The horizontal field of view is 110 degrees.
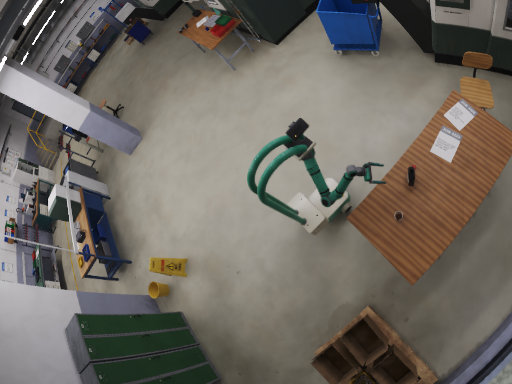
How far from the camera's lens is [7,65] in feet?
9.189

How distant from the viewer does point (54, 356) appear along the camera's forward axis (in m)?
1.959

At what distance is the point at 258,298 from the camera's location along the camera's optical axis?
3.228 meters

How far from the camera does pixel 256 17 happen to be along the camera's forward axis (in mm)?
3748

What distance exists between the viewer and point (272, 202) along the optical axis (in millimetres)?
2106

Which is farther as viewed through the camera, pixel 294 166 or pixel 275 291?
pixel 294 166

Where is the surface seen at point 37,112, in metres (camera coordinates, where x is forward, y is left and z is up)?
(10.351, 11.666, 4.245)

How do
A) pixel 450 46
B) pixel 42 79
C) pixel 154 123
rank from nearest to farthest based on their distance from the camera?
pixel 450 46, pixel 42 79, pixel 154 123

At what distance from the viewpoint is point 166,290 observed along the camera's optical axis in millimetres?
3940

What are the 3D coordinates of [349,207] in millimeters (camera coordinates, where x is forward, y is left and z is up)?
(2944, -1083, -180)

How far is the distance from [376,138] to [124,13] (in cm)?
878.0

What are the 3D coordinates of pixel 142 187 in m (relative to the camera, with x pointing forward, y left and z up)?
(5.142, 2.343, 0.093)

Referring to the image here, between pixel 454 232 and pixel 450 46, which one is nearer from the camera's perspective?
pixel 454 232

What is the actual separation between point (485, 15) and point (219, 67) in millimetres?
4756

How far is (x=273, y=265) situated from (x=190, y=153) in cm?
255.5

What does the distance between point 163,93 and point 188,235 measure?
12.213 feet

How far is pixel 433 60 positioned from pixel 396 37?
0.737 m

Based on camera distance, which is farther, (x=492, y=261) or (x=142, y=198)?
(x=142, y=198)

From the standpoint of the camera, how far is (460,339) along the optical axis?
190.0cm

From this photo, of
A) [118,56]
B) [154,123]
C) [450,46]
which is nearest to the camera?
[450,46]

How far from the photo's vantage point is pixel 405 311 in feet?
7.634

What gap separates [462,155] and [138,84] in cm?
782.4

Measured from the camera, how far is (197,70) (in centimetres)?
542.1
